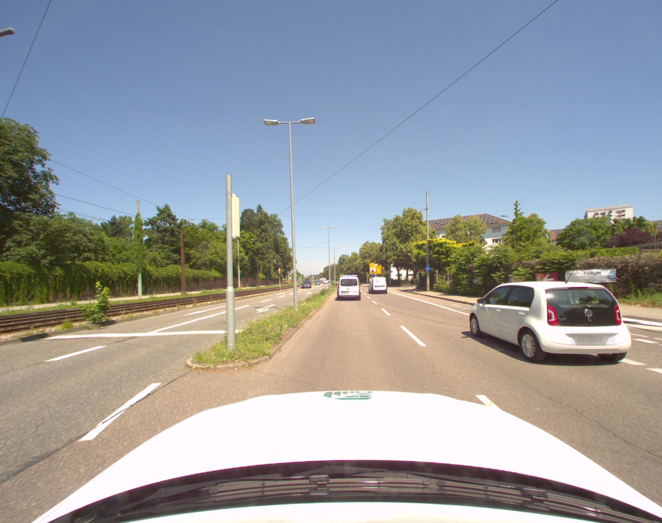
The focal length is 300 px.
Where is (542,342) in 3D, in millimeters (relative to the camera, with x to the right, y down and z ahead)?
(3655, 1377, 4946)

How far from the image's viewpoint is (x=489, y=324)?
689cm

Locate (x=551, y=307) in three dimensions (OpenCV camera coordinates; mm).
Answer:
(3728, 770, 4857)

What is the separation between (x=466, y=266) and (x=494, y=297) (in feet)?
60.9

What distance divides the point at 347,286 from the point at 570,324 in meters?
16.8

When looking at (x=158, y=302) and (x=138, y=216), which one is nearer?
(x=158, y=302)

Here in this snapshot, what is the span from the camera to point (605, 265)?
1515 centimetres

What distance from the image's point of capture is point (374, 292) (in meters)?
31.3

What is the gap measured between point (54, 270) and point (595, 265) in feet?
120

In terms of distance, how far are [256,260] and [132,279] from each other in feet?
133

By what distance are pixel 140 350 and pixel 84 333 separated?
511 cm

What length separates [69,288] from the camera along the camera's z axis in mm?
25658

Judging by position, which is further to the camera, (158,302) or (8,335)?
(158,302)

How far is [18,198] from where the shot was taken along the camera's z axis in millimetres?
24850

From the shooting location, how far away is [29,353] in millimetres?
7444

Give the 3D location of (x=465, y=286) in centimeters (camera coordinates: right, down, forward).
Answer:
(1081, 197, 2351)

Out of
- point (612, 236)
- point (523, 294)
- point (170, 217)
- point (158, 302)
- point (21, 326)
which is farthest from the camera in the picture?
point (170, 217)

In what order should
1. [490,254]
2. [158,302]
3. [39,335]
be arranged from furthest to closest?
[158,302], [490,254], [39,335]

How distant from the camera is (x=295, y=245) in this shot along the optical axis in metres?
13.9

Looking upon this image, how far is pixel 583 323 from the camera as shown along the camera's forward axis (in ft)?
14.9

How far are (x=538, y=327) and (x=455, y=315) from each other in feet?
24.3

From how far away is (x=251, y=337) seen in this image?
733 centimetres

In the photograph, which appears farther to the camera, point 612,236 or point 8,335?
point 612,236
